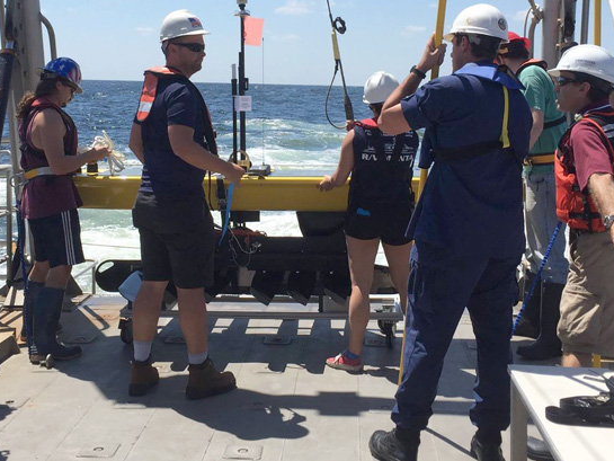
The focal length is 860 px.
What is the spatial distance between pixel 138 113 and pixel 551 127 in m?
2.31

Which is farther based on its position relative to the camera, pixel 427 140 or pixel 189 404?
pixel 189 404

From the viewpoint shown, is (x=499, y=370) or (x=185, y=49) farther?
(x=185, y=49)

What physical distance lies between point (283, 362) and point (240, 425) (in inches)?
38.7

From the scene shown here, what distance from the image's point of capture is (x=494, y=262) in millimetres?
3347

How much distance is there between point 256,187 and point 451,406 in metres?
1.74

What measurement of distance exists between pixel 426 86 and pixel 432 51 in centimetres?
35

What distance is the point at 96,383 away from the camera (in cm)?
453

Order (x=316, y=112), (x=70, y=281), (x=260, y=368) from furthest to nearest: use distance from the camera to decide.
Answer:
(x=316, y=112) → (x=70, y=281) → (x=260, y=368)

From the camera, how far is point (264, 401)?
14.0ft

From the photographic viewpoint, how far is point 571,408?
8.09ft

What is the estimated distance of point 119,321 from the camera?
208 inches

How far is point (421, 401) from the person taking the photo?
3.33m

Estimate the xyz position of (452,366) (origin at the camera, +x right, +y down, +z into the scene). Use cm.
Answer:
(81, 76, 485)

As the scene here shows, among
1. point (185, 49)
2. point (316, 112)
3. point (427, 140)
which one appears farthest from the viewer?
point (316, 112)

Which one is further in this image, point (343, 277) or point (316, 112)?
point (316, 112)

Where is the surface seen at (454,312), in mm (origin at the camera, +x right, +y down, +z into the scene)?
(557, 311, 3287)

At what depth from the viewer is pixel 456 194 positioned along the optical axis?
3.23 meters

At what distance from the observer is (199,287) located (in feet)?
14.1

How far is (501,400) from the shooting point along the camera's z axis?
342cm

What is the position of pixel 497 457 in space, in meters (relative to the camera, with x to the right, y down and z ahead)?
(0.75, 0.90, 3.45)

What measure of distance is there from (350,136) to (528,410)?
2.17 meters

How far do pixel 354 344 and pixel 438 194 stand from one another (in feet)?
5.45
